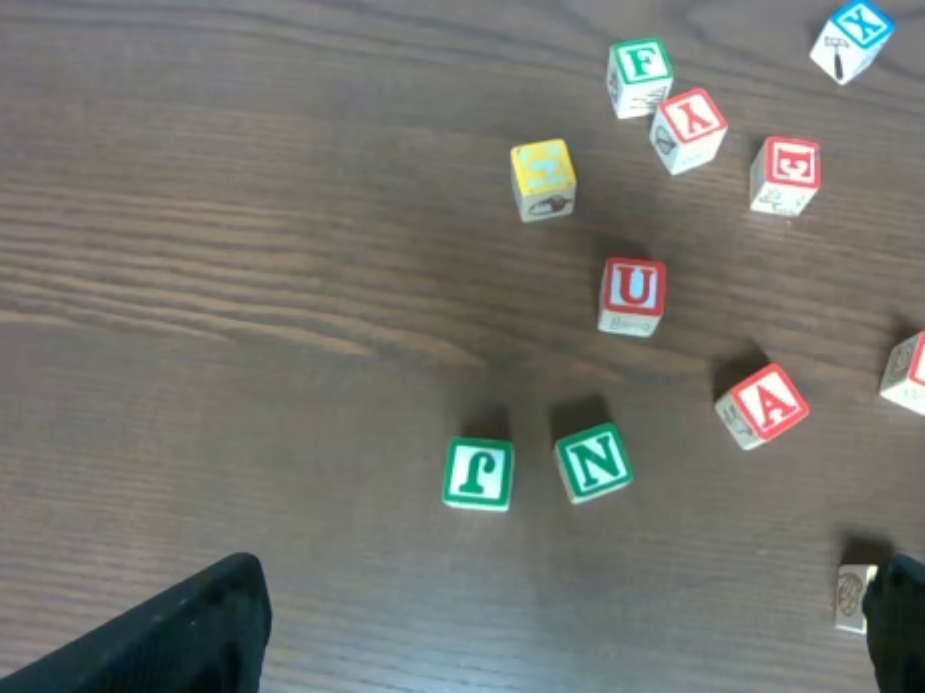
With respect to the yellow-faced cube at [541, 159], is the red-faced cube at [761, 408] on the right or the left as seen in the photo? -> right
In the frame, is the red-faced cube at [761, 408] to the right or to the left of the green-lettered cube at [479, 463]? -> right
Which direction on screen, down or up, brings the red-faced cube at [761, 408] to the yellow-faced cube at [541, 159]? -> up
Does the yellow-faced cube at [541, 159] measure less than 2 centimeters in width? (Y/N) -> N
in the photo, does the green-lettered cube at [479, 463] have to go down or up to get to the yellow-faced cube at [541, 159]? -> up
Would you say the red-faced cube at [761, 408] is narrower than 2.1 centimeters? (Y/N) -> N
